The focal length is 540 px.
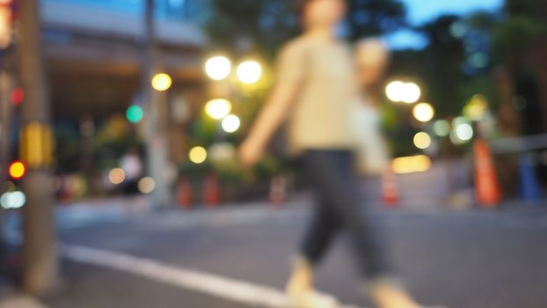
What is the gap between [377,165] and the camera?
8.85 ft

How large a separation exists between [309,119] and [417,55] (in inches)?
558

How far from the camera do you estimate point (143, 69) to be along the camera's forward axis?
1459 centimetres

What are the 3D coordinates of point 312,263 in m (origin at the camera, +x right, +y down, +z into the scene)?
(0.21, 0.58, 2.83)

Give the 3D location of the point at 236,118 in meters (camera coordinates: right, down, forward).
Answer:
(-1.27, -1.21, 18.17)

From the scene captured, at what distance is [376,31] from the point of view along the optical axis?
15227mm

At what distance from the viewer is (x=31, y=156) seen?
4.56 metres

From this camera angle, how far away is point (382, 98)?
19828 millimetres

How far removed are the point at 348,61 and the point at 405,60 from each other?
1365cm

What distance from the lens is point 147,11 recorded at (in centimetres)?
1410

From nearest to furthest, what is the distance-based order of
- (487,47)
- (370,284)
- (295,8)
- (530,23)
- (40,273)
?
(370,284)
(295,8)
(40,273)
(530,23)
(487,47)

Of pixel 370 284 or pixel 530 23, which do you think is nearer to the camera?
pixel 370 284

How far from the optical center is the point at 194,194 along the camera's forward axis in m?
16.4

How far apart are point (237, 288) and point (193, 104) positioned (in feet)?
104

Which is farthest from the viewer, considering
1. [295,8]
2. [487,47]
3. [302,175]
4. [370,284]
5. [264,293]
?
[302,175]

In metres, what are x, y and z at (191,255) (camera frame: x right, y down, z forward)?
(-0.90, 1.11, 5.86)

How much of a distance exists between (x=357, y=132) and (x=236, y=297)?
1.64 metres

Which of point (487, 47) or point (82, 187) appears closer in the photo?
point (487, 47)

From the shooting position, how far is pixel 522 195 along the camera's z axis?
9.03 metres

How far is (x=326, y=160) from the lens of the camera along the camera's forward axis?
8.57ft

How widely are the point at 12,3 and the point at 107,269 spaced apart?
2.71 m

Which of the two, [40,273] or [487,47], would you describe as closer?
[40,273]

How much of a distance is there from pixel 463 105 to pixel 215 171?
29.4 ft
